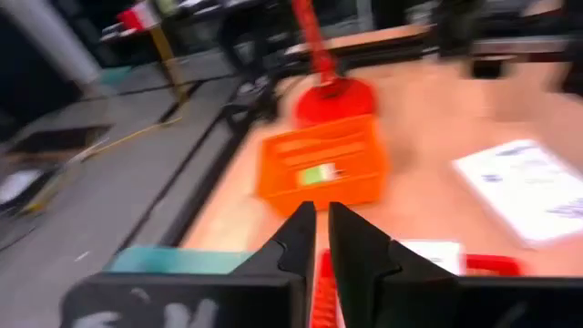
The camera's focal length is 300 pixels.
How far into the scene is the white packet @ [534, 186], counting from the camera?
A. 88 cm B. 17 cm C. 29 cm D. 51 cm
C. 29 cm
Report the point-to-point distance between the red bin @ [492, 265] and the white packet @ [534, 186].
A. 28 cm B. 13 cm C. 6 cm
B. 13 cm
how far the orange bin @ [355, 189] from pixel [12, 178]
A. 650 cm B. 127 cm C. 219 cm D. 377 cm
D. 377 cm
From this vantage point, how far off is the orange bin @ [355, 189]?
A. 54 cm B. 33 cm C. 87 cm D. 141 cm
B. 33 cm
Where along the depth axis is the red bin @ [492, 265], counting from the camera?
A. 39 cm B. 22 cm
B. 22 cm
